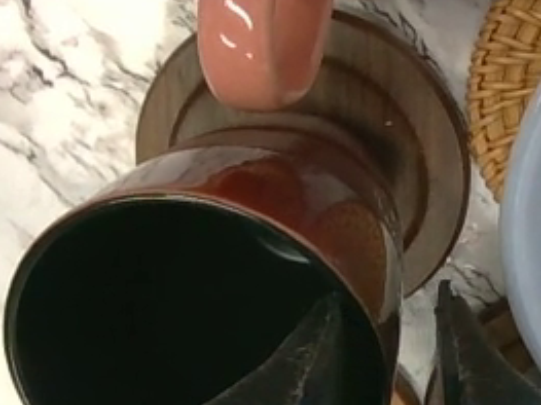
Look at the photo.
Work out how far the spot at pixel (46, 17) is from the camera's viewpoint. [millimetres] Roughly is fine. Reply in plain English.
225 mm, roughly.
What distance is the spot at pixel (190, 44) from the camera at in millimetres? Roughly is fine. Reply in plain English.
Close to 210 mm.
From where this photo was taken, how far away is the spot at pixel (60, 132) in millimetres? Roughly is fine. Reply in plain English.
Estimated at 238 mm.
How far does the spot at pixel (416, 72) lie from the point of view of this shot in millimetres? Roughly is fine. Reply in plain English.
It's roughly 197 mm from the lens.
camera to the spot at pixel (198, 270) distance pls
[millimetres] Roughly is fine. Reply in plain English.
It's roughly 200 mm from the lens.
